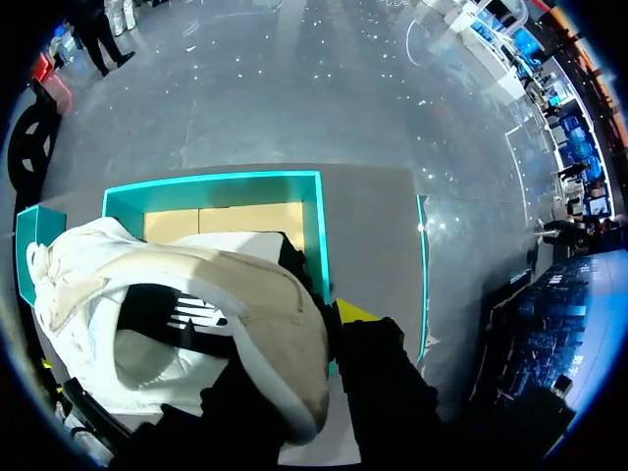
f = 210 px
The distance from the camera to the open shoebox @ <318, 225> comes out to 277 mm.
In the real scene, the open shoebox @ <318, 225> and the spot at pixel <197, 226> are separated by 250 mm, point to point.
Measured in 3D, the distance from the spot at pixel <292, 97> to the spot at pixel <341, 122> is 142 mm.
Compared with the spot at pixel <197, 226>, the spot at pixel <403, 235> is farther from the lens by 97 mm.
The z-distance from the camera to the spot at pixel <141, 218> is 327 mm.
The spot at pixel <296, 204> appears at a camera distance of 405 mm.
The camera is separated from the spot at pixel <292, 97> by 455 mm.
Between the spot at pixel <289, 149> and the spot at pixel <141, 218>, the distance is 364 mm.
